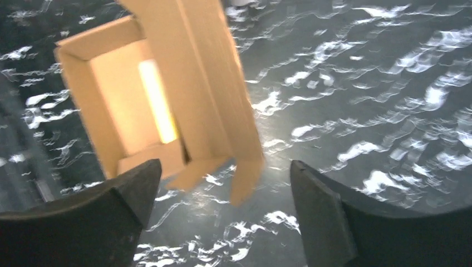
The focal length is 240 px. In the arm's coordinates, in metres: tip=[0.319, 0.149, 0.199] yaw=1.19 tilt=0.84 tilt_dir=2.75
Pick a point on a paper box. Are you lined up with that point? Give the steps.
Paper box: at (184, 62)
Spot straight below the gripper: (227, 144)
Error right in the image ≈ -0.040 m
Error up in the image ≈ 0.087 m
Image right, in the arm's axes = (cos(yaw), sin(yaw)) = (cos(1.19), sin(1.19)) = (0.372, 0.928)
Image up, in the arm's axes = (-sin(yaw), cos(yaw)) = (-0.928, 0.372)
Move = error right × image right + error up × image up = -0.040 × (0.372, 0.928) + 0.087 × (-0.928, 0.372) = (-0.096, -0.005) m
Target = tip + move = (0.319, 0.149) + (-0.096, -0.005) = (0.223, 0.144) m
Length of the move = √((-0.096)² + (-0.005)²) = 0.096 m
Lined up (within 0.02 m)? 0.096 ≥ 0.02, so no
